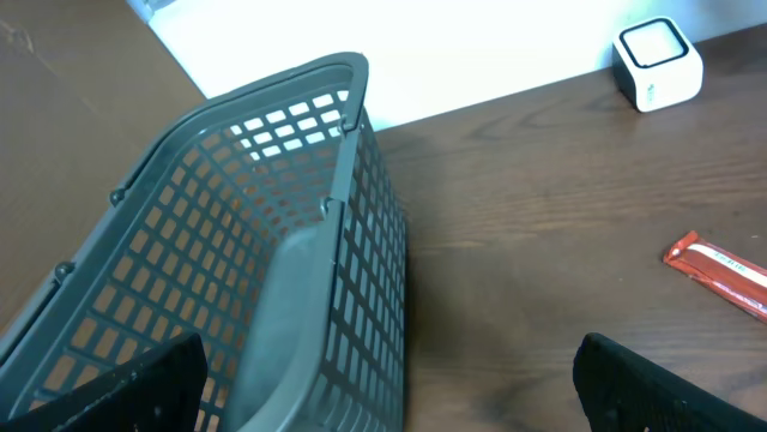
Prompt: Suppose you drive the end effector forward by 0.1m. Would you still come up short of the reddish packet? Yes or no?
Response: yes

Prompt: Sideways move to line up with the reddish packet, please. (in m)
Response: right by 0.344m

